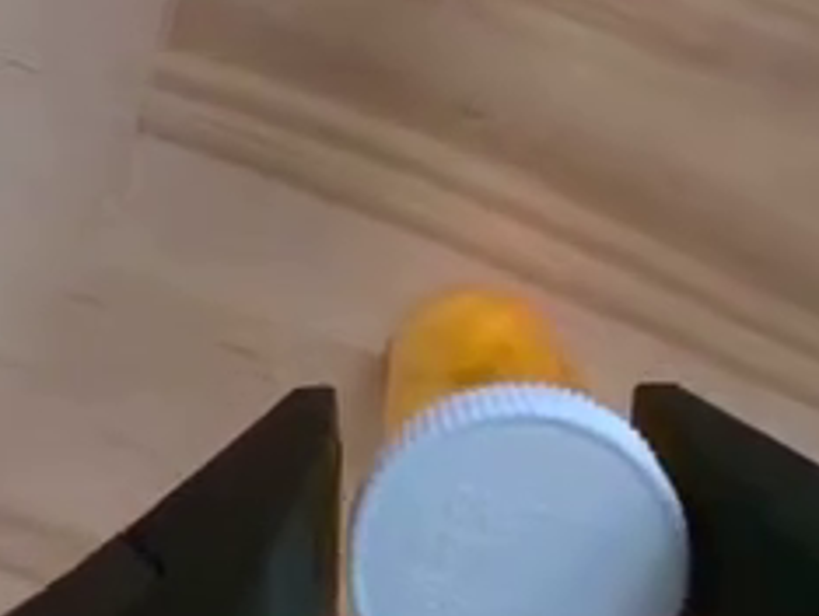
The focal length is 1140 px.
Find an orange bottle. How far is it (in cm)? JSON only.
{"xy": [463, 348], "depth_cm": 13.4}
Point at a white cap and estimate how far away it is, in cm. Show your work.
Location: (516, 554)
Opposite edges: (355, 554), (687, 554)
Size in the image = 687 - 355 = 332 px
Physical size ≈ 2.5 cm
Distance = focal length × physical size / size in the image = 1140 × 2.5 / 332 = 8.6 cm
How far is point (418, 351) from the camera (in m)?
0.138
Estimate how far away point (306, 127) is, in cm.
14.4
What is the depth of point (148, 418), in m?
0.148
